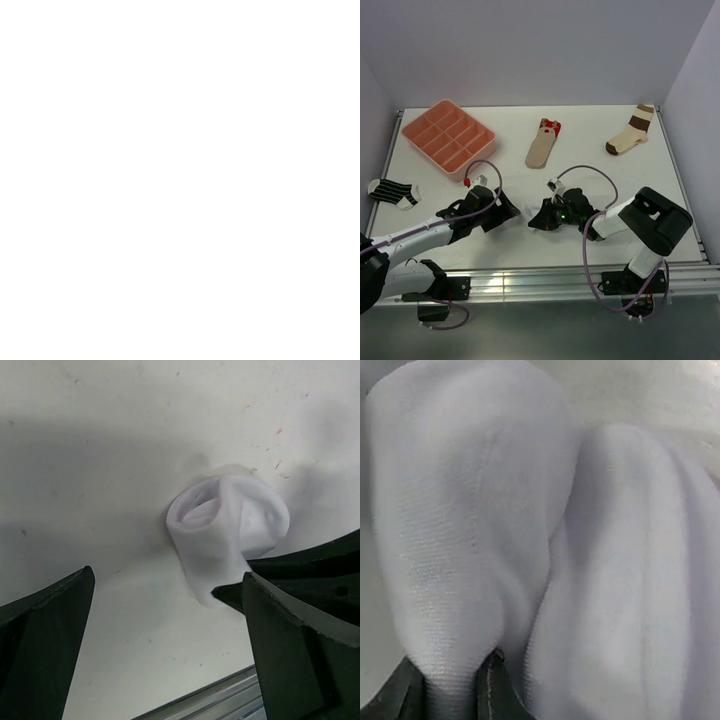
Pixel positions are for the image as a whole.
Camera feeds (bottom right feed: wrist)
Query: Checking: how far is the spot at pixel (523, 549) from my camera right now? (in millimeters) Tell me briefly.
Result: The spot at pixel (523, 549) sits about 128 millimeters away.
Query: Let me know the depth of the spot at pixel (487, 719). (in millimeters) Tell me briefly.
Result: The spot at pixel (487, 719) sits about 95 millimeters away.
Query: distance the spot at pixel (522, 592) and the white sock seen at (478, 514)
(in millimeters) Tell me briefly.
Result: Best guess: 21 millimeters.
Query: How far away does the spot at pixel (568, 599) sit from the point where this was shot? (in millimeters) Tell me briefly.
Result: About 131 millimeters.
